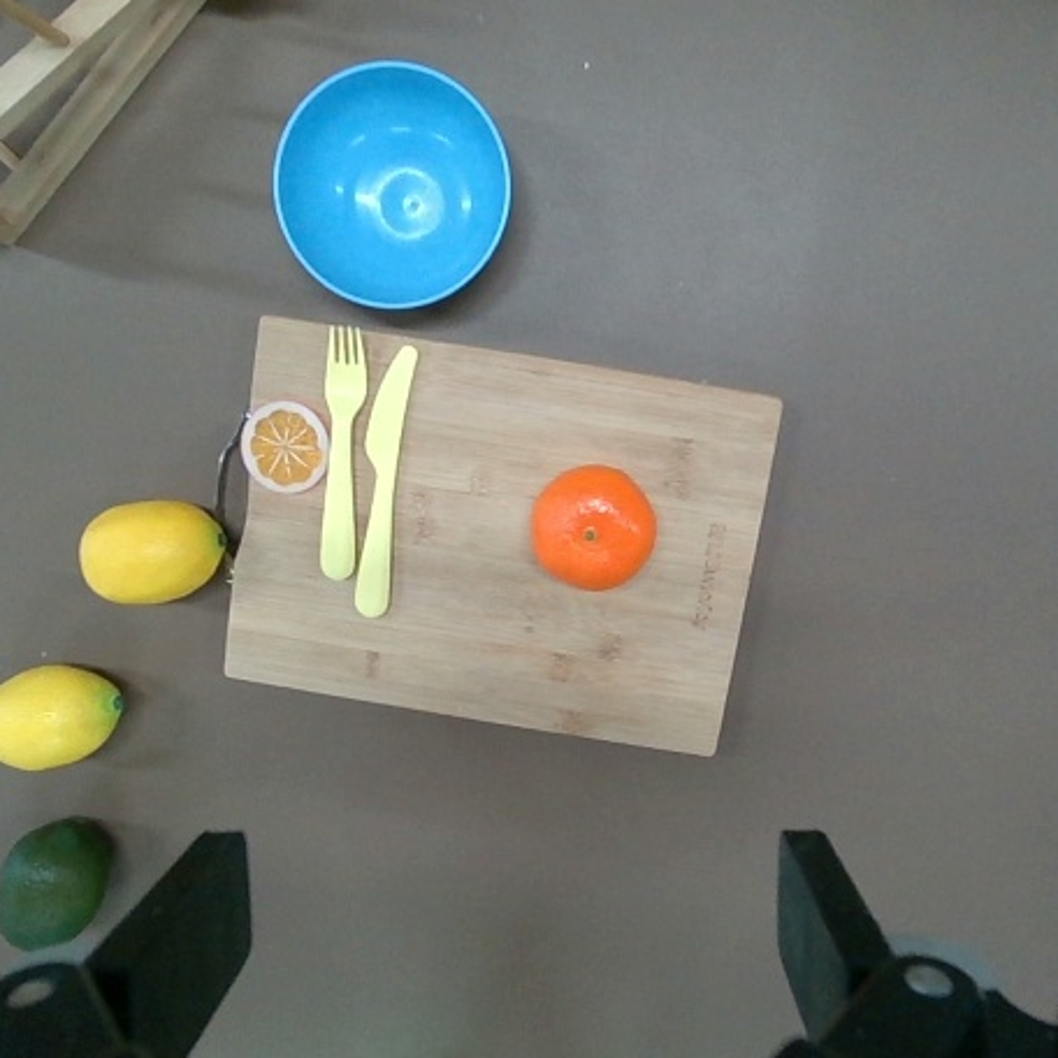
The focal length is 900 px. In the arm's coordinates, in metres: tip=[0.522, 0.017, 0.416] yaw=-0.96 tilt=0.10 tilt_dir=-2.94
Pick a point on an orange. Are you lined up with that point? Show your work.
Orange: pixel (595, 525)
Spot straight below the gripper: (581, 508)
Error right in the picture ≈ 0.008 m
Error up in the picture ≈ -0.009 m
Picture right, in the arm's axes = (cos(yaw), sin(yaw)) = (cos(-0.96), sin(-0.96)) = (0.574, -0.819)
Picture up, in the arm's axes = (-sin(yaw), cos(yaw)) = (0.819, 0.574)
Move = error right × picture right + error up × picture up = 0.008 × (0.574, -0.819) + (-0.009) × (0.819, 0.574) = (-0.003, -0.012) m
New position = tip + move = (0.522, 0.017) + (-0.003, -0.012) = (0.519, 0.005) m
Distance to move = √((-0.003)² + (-0.012)²) = 0.012 m
Lined up (within 0.02 m)? 0.012 < 0.02, so yes
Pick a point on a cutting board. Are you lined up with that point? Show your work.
Cutting board: pixel (486, 639)
Spot straight below the gripper: (581, 508)
Error right in the picture ≈ -0.064 m
Error up in the picture ≈ -0.095 m
Picture right, in the arm's axes = (cos(yaw), sin(yaw)) = (cos(-0.96), sin(-0.96)) = (0.574, -0.819)
Picture up, in the arm's axes = (-sin(yaw), cos(yaw)) = (0.819, 0.574)
Move = error right × picture right + error up × picture up = -0.064 × (0.574, -0.819) + (-0.095) × (0.819, 0.574) = (-0.115, -0.002) m
New position = tip + move = (0.522, 0.017) + (-0.115, -0.002) = (0.407, 0.015) m
Distance to move = √((-0.115)² + (-0.002)²) = 0.115 m
Lined up (within 0.02 m)? 0.115 ≥ 0.02, so no
